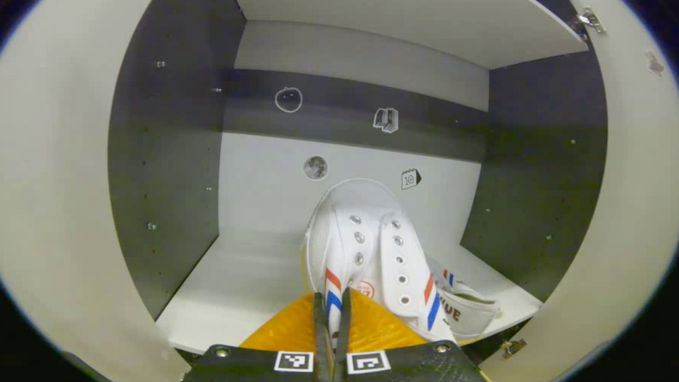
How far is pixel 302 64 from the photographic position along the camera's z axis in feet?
0.798

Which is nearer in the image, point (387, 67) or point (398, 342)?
point (398, 342)

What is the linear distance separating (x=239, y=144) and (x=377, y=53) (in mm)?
213

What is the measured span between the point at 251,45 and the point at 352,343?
313 millimetres

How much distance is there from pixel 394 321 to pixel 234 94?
10.95 inches

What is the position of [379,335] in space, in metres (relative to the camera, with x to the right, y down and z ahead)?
(0.017, 0.069, 0.084)

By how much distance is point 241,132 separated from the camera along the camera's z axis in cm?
25.5

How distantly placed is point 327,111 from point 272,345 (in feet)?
0.856

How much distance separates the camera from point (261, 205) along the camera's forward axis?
0.969 ft

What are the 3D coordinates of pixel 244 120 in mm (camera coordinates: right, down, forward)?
(-109, -90, 250)

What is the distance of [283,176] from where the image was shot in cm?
28.7

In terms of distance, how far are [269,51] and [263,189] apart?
7.56 inches

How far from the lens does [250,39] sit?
0.215 m

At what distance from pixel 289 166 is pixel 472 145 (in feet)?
0.899

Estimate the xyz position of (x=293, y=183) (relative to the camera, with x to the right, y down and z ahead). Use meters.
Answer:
(-0.056, -0.011, 0.293)

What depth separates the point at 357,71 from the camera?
0.850 feet

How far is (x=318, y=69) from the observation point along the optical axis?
0.249m

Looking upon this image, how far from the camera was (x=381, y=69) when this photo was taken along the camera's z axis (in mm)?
264

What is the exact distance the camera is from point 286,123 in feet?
0.863

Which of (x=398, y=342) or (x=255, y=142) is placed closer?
(x=398, y=342)
